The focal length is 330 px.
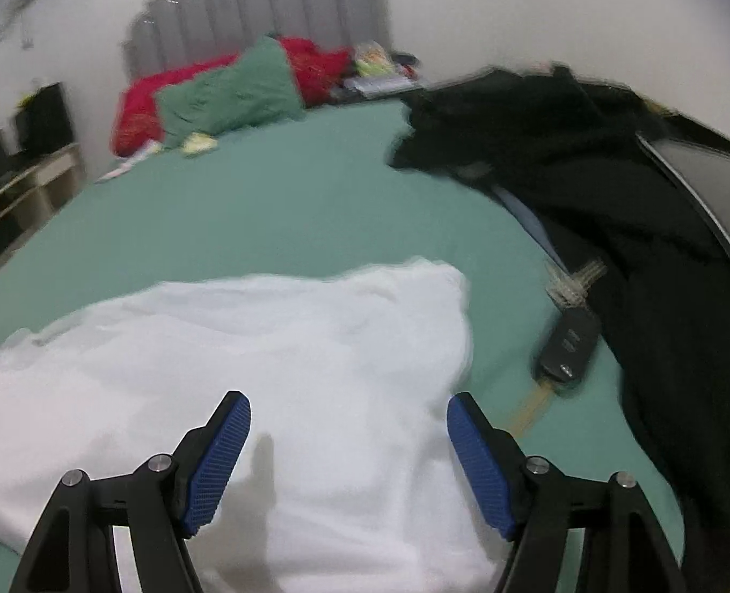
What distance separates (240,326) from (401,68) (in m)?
1.29

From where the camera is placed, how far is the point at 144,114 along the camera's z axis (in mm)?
1032

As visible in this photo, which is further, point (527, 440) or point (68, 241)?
point (68, 241)

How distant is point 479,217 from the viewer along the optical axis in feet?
1.03

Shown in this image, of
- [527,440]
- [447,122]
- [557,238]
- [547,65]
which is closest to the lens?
[527,440]

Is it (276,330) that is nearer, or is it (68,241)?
(276,330)

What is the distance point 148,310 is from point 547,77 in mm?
470

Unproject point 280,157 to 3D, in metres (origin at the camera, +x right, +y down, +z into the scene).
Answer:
(-0.155, -0.262, 0.569)

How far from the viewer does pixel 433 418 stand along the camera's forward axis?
14.0 cm

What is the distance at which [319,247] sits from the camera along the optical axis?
0.991ft

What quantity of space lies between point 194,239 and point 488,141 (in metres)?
0.36

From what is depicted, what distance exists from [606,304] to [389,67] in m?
1.23

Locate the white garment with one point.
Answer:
(245, 386)

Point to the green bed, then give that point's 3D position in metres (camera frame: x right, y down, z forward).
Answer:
[271,210], at (-0.111, -0.106, 0.382)

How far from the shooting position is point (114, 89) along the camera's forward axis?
46.84 inches

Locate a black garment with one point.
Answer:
(647,257)

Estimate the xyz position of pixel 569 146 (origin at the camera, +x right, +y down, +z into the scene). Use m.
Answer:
(0.198, -0.147, 0.251)

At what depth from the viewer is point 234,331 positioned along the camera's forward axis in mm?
203

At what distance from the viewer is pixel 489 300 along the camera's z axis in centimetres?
22.4

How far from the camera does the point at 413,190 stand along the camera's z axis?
1.239ft

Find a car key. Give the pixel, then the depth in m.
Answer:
(566, 348), 0.169 m
